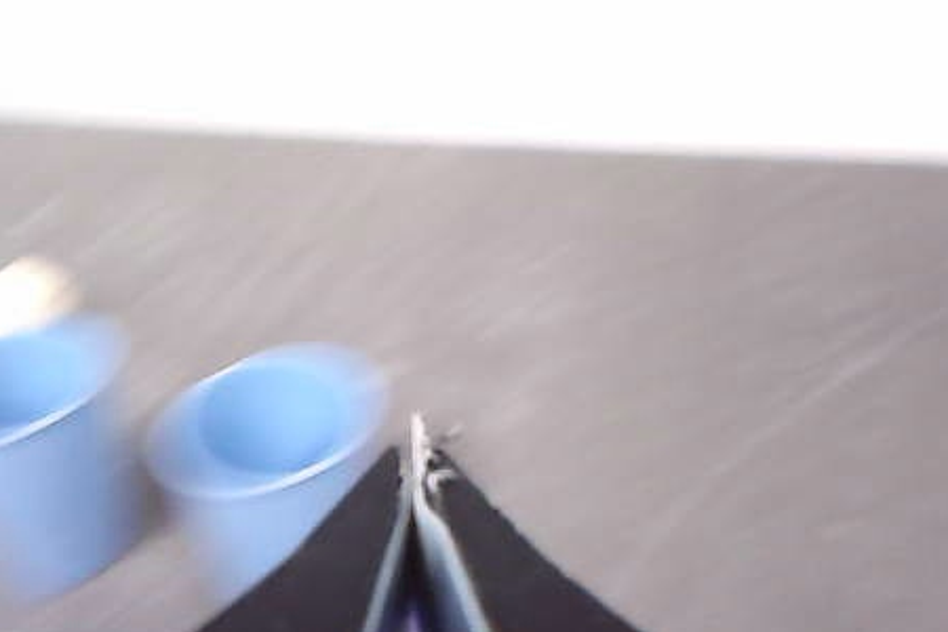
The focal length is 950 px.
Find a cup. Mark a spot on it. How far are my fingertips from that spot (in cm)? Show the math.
Where the fingertips would meet: pixel (416, 470), depth ≈ 13.4 cm
Cup: pixel (24, 453), depth ≈ 39.9 cm
Ahead = object depth - fingertip depth = 39.9 - 13.4 = 26.5 cm
Right of the fingertips ≈ -16.4 cm
Down from the fingertips ≈ 4.4 cm
Straight-line distance = √(ahead² + right² + down²) = √(26.5² + (-16.4)² + 4.4²) = 31.5 cm
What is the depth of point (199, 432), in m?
0.385
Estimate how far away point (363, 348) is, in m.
0.591
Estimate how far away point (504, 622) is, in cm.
8.4
